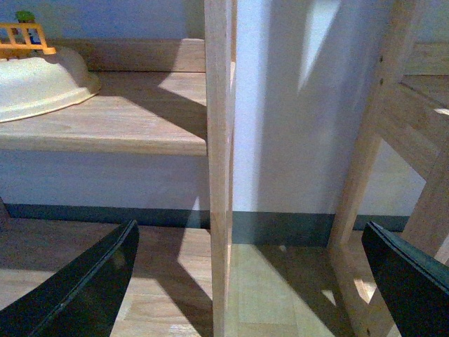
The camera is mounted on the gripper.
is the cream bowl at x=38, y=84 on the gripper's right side No.
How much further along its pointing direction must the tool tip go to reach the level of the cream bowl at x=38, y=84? Approximately 237 millimetres.
